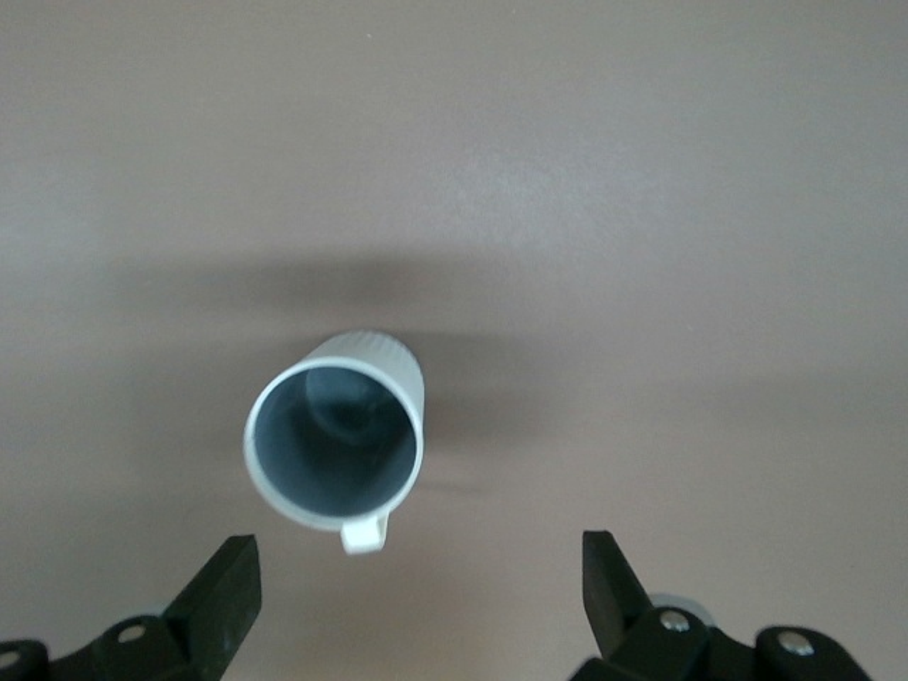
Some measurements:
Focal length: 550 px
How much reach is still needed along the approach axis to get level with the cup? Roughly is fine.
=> 18 centimeters
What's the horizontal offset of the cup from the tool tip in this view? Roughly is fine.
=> 7 centimeters left
